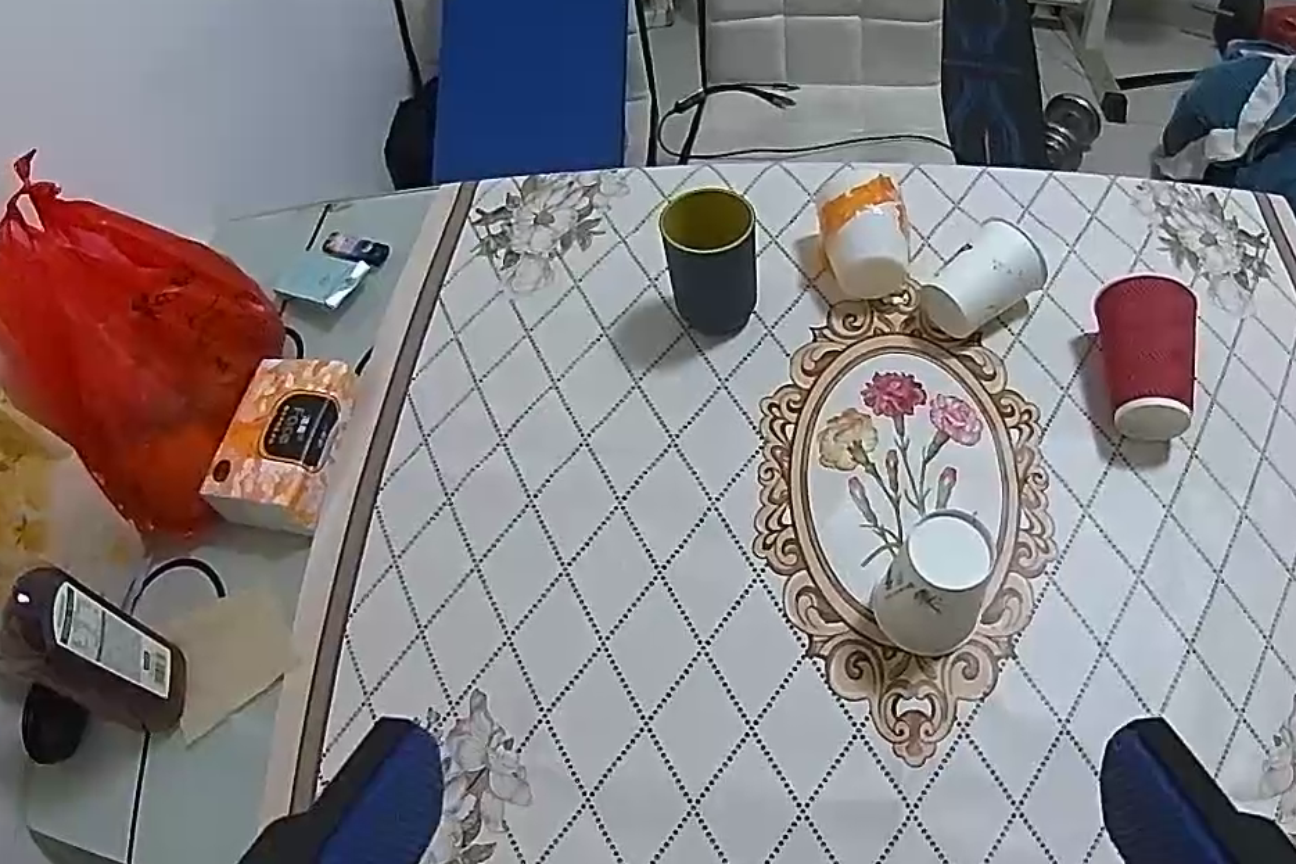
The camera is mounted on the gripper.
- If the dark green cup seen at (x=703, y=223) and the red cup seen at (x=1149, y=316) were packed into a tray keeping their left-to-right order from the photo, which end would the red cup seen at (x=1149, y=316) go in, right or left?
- right
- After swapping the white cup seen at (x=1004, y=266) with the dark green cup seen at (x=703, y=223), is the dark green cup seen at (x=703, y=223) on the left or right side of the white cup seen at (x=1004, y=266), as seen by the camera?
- right
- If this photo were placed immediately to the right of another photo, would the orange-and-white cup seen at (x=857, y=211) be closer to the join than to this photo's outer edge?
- no
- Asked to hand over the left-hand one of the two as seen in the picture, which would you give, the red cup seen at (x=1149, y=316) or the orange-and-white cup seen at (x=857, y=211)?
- the orange-and-white cup
